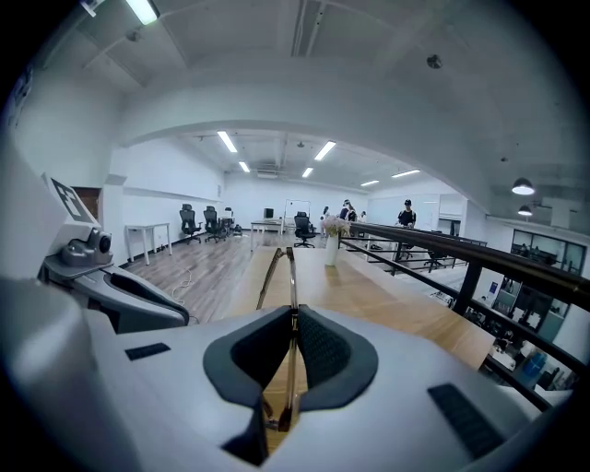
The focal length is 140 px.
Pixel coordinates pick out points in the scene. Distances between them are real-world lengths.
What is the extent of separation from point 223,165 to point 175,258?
13.632 ft

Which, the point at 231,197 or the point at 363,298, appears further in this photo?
the point at 231,197

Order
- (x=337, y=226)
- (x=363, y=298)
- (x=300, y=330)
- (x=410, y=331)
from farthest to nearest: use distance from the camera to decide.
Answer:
(x=337, y=226) → (x=363, y=298) → (x=410, y=331) → (x=300, y=330)

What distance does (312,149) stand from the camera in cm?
398.8

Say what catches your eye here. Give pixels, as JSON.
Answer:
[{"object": "glasses", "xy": [292, 277]}]

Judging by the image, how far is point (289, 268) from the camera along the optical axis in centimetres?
70.0

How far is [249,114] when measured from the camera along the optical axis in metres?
1.246

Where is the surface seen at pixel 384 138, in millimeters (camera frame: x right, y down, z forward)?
(1243, -1398, 1527)

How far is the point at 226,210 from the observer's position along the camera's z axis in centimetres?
519.3

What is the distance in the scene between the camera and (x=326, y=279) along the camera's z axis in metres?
0.609

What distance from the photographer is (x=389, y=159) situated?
11.904 ft

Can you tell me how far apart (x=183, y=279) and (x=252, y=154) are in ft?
14.900

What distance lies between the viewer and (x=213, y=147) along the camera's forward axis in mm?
3486

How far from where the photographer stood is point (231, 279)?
1965 mm

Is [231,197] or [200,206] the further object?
[231,197]

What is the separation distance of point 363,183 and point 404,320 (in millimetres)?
6258

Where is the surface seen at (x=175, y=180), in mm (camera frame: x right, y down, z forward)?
(-3162, -1491, 2785)

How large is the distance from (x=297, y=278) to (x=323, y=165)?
5386 mm
